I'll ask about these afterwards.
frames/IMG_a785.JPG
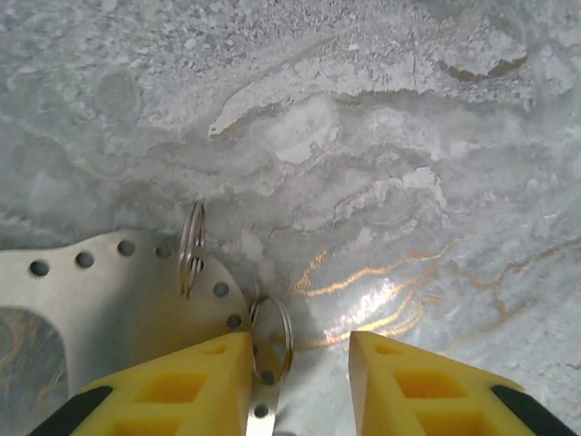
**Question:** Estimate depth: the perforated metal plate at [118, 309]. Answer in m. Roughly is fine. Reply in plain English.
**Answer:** Close to 0.09 m.

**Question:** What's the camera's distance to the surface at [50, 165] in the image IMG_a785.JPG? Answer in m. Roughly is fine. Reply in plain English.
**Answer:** Estimated at 0.09 m.

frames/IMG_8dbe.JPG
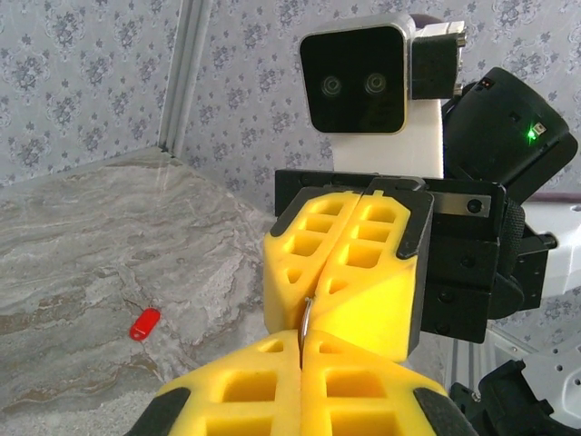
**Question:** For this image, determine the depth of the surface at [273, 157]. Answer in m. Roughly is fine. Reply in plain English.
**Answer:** Approximately 0.78 m.

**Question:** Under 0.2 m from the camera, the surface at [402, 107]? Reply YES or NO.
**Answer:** YES

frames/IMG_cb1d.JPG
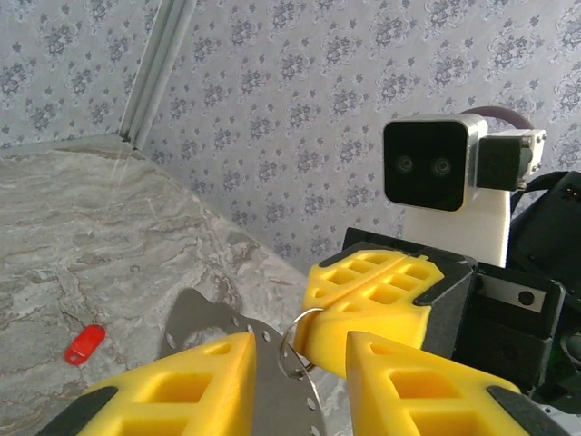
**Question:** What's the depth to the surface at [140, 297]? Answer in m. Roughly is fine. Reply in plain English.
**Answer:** Estimated at 0.45 m.

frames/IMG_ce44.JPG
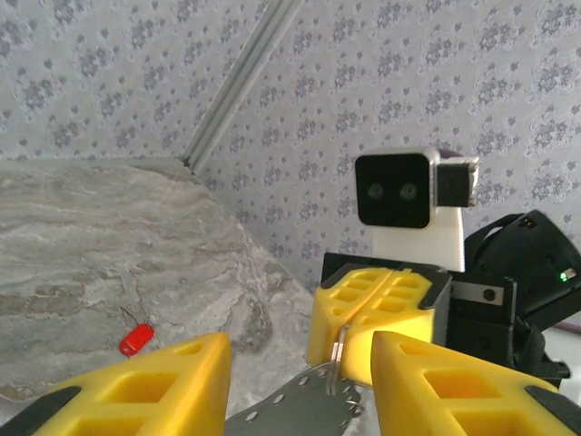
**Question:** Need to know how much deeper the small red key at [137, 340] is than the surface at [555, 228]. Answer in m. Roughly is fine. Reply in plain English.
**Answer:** 0.19 m farther.

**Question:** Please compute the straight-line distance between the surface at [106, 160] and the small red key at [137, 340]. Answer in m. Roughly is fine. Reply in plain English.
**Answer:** Around 0.39 m, point to point.

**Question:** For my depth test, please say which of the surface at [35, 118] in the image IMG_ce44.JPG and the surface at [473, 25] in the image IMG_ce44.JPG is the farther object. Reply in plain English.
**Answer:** I think the surface at [473, 25] in the image IMG_ce44.JPG.

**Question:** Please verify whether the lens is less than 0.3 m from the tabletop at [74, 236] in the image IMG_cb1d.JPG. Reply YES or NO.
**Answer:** NO

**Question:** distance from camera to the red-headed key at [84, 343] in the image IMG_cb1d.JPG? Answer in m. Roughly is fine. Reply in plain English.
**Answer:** Its depth is about 0.36 m.

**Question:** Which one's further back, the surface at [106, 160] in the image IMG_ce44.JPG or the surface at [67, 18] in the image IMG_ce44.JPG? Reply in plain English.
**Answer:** It would be the surface at [106, 160] in the image IMG_ce44.JPG.

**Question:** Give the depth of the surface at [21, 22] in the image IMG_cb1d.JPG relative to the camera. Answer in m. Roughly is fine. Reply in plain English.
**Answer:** The camera is 0.47 m from the surface at [21, 22] in the image IMG_cb1d.JPG.

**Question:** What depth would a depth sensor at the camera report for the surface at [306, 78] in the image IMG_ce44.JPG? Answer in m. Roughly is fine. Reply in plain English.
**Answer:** Close to 0.74 m.

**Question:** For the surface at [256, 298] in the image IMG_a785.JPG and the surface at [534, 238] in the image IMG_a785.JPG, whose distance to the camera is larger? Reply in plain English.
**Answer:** The surface at [534, 238] in the image IMG_a785.JPG is more distant.

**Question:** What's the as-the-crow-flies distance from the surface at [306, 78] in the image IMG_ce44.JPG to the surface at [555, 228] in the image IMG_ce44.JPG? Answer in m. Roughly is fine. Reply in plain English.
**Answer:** Straight line: 0.61 m.

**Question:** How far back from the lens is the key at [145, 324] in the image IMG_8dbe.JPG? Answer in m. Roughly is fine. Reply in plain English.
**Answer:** It's roughly 0.44 m from the lens.

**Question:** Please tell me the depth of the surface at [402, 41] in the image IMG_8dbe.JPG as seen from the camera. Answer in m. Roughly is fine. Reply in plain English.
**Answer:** 0.13 m.

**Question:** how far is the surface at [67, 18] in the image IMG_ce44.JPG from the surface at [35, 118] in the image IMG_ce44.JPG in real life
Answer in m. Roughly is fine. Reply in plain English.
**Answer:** Just about 0.15 m.

